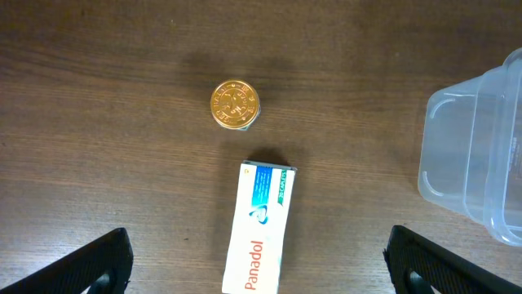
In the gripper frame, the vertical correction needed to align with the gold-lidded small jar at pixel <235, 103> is 0.4 inches up.
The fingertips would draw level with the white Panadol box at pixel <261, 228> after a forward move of 4.2 inches.
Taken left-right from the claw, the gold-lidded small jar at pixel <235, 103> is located 0.8 inches left.
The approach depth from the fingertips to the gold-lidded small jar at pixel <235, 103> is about 5.4 inches.
